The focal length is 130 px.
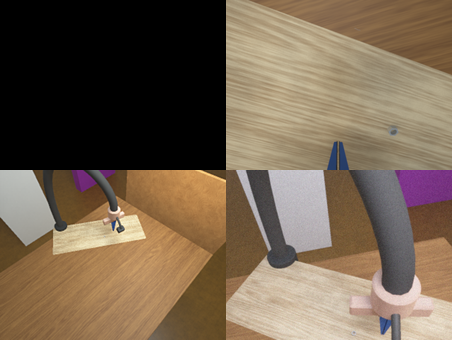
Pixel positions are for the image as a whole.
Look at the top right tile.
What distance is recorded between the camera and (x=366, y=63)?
0.124 m

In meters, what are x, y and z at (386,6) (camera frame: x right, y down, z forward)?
(0.038, -0.063, 0.109)

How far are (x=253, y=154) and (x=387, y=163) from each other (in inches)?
6.43

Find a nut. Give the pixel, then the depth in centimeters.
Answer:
(392, 132), 14.9 centimeters

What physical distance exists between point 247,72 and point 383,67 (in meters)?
0.127

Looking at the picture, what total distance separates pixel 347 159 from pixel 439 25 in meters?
0.167

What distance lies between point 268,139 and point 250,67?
0.270 feet

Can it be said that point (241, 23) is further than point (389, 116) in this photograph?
No

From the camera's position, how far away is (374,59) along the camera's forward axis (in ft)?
0.402

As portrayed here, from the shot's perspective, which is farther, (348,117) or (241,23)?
(348,117)

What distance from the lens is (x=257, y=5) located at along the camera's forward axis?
10.4 cm

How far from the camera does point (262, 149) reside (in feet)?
0.506

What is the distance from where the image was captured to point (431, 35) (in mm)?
117

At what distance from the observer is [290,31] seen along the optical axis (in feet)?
0.367

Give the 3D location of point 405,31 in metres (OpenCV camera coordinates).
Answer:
(0.057, -0.046, 0.116)

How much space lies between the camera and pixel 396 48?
12.0 centimetres

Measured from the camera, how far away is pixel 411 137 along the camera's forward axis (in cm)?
15.4

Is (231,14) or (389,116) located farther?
(389,116)
